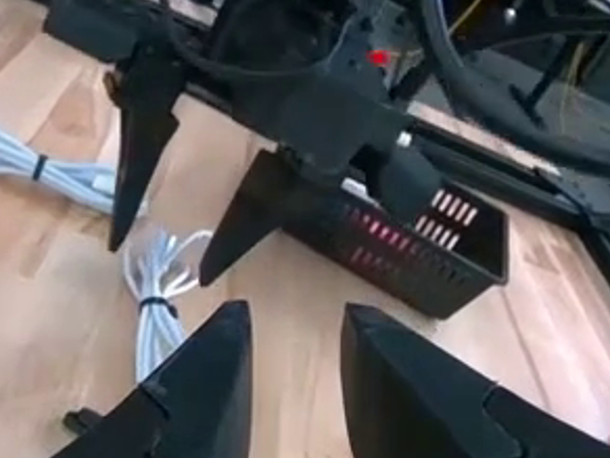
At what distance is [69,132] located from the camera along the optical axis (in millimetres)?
429

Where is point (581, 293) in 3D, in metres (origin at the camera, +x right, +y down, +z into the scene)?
(0.229, 0.054, 0.588)

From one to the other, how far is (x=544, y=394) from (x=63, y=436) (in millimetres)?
304

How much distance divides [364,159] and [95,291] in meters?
0.15

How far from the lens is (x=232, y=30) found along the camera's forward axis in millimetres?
236

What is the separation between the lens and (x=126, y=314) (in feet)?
1.07

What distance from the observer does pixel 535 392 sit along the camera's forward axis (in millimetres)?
438

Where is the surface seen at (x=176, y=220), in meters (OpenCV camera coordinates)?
(-0.078, -0.005, 0.408)

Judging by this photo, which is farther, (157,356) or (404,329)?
(157,356)

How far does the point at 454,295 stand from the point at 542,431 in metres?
0.37

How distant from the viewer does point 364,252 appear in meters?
0.44

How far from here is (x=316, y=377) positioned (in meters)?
0.36

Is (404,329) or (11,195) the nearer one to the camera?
(404,329)

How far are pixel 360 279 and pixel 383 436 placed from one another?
363mm

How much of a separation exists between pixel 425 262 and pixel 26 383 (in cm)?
24.9

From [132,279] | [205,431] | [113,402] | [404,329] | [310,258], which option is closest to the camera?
[205,431]

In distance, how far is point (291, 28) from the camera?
9.12 inches

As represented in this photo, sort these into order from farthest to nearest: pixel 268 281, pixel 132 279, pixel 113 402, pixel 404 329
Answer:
pixel 268 281 > pixel 132 279 > pixel 113 402 > pixel 404 329

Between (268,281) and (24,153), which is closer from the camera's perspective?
(24,153)

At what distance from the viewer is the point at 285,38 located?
0.23 m

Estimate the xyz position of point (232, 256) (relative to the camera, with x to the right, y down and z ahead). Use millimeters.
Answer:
(-31, 11, 284)

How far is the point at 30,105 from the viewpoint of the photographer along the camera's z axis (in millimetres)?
434

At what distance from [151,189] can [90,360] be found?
6.00 inches
